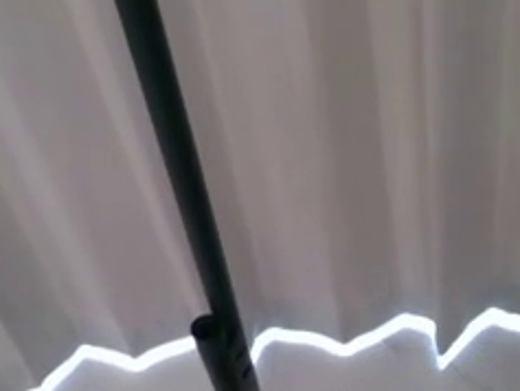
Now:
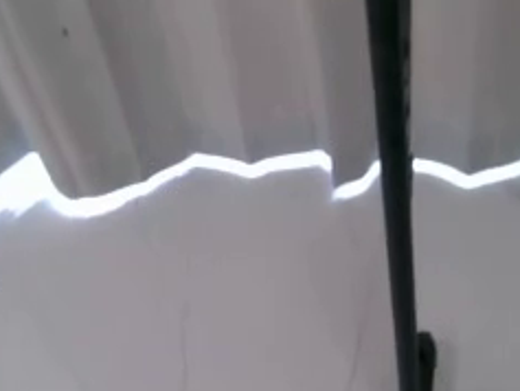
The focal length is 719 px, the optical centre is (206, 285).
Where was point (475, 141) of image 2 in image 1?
[343, 310]
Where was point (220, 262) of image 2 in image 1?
out of view
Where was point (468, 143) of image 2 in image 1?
[338, 313]
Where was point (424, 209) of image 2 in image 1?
[306, 382]
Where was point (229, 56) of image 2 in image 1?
[103, 265]
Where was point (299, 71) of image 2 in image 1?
[171, 270]
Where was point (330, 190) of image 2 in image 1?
hidden
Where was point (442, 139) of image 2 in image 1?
[312, 310]
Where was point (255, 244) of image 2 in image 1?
out of view
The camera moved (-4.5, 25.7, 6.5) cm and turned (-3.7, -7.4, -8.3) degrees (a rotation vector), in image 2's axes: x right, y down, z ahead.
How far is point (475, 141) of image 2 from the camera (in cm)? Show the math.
Match in image 1: (343, 310)
Lens distortion: small
Without the rotation = (343, 310) rotated by (3.7, 7.4, 8.3) degrees = (440, 291)
Shift in y = 291 - 141 = 150 px
Pixels from centre = 291 - 285 = 6 px
Depth = (focal length * move down - pixels from centre * move ahead) / shift = (719 * 25.7 - 6 * 6.5) / 150 = (18478.3 - 39) / 150 = 18439.3 / 150 = 122.9 cm
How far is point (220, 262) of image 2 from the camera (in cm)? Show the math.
Match in image 1: out of view, so can't triangulate
Estimated depth: about 125.8 cm
